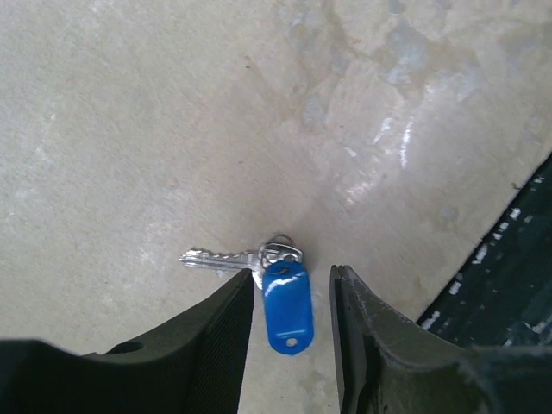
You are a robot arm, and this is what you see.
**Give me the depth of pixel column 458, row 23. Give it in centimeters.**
Somewhere near 14.9 cm.

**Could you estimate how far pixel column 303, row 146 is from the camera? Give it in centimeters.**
Approximately 15.8 cm.

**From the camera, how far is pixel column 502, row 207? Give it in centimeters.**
Pixel column 502, row 207 sits about 16.9 cm away.

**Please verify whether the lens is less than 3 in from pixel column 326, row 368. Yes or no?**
no

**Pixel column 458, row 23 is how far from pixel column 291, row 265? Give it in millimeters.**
approx 126 mm

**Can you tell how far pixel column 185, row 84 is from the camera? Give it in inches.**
Somewhere near 5.9 in.

